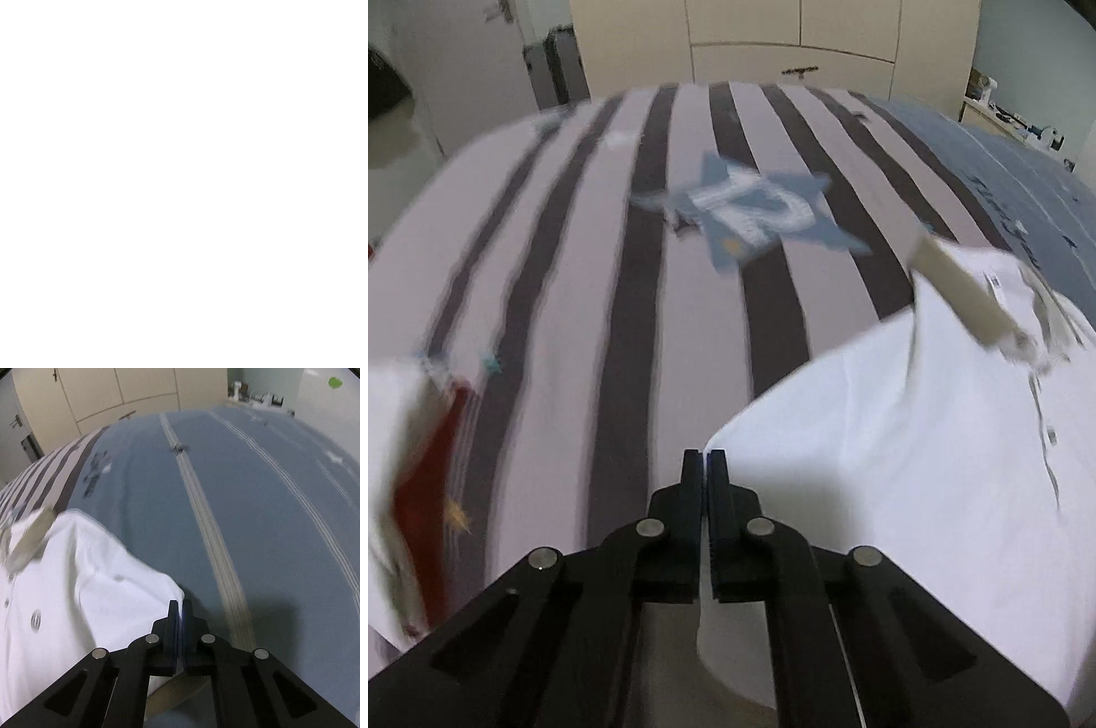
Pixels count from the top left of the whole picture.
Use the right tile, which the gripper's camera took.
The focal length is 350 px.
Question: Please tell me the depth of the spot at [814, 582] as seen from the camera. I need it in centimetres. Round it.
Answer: 6

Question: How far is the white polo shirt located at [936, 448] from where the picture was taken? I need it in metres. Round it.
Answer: 0.17

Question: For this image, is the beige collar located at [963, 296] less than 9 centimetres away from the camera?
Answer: No.

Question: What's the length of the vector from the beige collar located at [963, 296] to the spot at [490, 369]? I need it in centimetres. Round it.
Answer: 35

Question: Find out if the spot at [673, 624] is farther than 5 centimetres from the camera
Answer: Yes.

